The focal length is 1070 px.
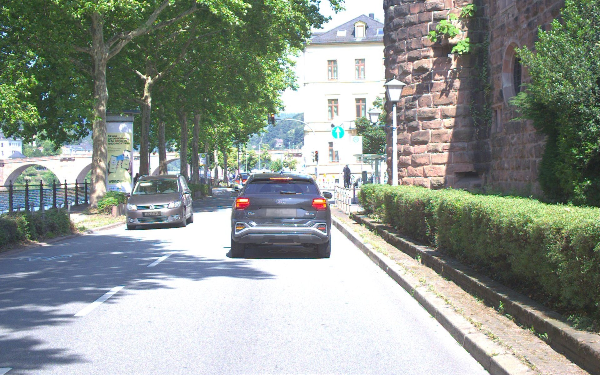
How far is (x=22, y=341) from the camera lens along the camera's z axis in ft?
31.9

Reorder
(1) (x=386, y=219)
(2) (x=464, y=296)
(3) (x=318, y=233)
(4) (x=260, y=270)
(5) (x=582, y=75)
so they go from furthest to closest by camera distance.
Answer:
(1) (x=386, y=219) > (5) (x=582, y=75) > (3) (x=318, y=233) > (4) (x=260, y=270) > (2) (x=464, y=296)

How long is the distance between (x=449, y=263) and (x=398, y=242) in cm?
656

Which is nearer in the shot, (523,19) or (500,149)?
(523,19)

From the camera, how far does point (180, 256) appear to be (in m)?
19.3

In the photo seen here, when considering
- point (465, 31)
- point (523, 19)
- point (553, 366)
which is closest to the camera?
point (553, 366)

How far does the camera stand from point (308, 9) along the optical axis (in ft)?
139

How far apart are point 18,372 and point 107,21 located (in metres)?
34.0

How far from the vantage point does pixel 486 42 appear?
38196 mm

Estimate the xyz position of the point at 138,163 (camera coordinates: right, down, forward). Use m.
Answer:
(-6.73, -0.83, 45.25)

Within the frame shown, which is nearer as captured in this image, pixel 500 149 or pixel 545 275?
pixel 545 275

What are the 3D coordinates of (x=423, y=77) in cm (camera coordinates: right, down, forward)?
(464, -390, 3953)

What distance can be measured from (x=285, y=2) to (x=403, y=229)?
2129 cm

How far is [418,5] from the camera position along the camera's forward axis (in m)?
39.7

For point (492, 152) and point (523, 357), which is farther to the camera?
point (492, 152)

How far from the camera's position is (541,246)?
367 inches

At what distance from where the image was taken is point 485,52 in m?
38.2

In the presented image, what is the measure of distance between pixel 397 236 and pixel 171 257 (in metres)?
4.50

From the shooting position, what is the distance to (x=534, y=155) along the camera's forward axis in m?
33.2

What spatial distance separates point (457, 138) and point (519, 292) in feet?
93.2

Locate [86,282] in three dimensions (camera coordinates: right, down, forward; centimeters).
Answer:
(-296, 138, 1497)

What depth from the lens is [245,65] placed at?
210 ft

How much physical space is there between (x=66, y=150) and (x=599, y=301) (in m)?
51.3
